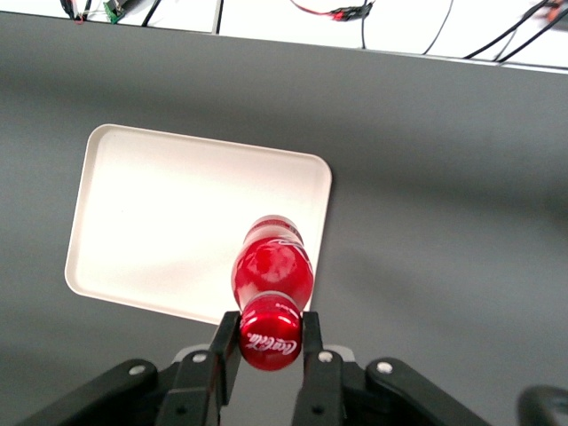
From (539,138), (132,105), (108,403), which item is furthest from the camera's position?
(132,105)

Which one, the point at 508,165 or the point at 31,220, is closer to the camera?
the point at 508,165

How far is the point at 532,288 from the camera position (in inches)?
18.52

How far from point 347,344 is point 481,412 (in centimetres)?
20.5

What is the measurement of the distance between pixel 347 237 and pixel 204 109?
11.31 inches

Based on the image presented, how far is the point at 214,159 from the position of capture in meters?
0.514

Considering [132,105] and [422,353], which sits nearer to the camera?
[422,353]

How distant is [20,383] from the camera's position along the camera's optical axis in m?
0.536

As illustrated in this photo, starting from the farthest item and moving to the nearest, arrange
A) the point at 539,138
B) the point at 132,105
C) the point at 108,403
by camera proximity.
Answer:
the point at 132,105 > the point at 539,138 > the point at 108,403

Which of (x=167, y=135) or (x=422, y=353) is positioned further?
(x=167, y=135)

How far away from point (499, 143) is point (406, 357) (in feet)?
1.084

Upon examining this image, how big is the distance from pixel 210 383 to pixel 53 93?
61.4cm

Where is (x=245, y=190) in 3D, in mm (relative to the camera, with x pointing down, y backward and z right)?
(-34, -509, -64)

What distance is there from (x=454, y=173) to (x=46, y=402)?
2.333 feet

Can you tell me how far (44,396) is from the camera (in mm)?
532

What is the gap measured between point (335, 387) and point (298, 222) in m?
0.412

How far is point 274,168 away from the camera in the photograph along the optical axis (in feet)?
1.658

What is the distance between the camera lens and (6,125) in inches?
21.55

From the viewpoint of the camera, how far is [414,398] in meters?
0.087

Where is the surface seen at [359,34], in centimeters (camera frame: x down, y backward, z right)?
(-26.4, -50.1, 10.6)

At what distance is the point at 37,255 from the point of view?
1.765 feet

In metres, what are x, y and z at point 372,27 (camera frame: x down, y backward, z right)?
(-0.274, -0.499, 0.124)

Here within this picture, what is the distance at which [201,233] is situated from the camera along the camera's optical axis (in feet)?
1.687
